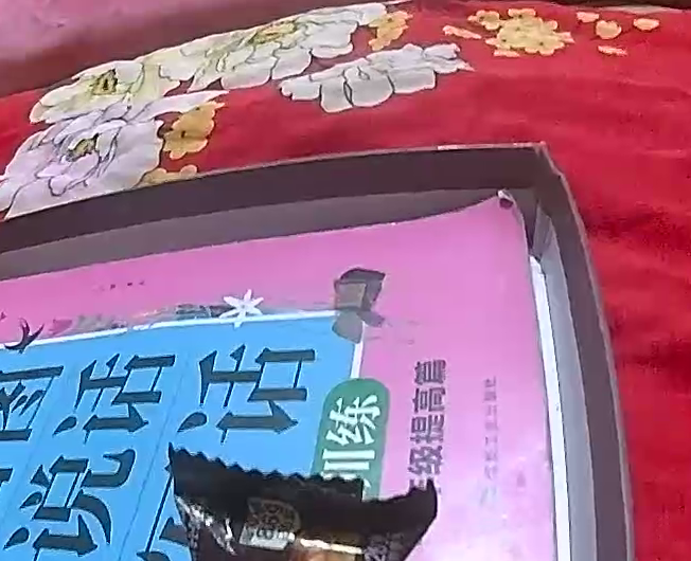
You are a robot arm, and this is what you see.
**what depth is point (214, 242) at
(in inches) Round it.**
11 inches from the camera.

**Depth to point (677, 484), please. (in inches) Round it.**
I'd estimate 6 inches.

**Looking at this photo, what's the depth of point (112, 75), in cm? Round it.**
Around 51 centimetres.

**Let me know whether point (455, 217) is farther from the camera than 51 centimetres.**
No

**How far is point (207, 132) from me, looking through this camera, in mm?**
Somewhere near 351 millimetres.

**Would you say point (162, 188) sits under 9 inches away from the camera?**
No

